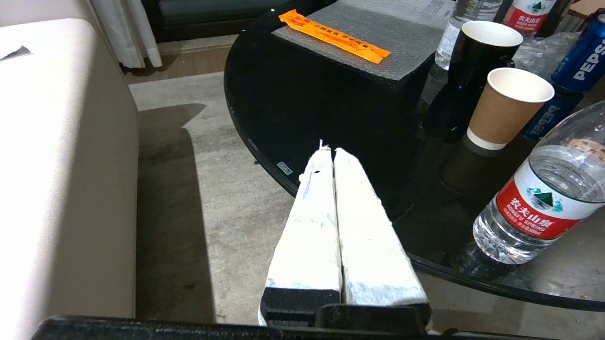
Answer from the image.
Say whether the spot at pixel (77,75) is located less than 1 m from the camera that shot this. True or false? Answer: true
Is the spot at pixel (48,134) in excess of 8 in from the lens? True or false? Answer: true
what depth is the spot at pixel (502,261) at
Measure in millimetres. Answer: The estimated depth of the spot at pixel (502,261) from the camera is 320 mm.
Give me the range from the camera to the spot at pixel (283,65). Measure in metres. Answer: The camera sees the spot at pixel (283,65) at a depth of 0.575 m.
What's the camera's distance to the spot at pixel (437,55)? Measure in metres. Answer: The depth of the spot at pixel (437,55) is 0.592 m.
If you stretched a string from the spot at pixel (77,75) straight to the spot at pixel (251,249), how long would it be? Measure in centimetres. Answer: The Euclidean distance from the spot at pixel (77,75) to the spot at pixel (251,249) measures 52.6 cm.
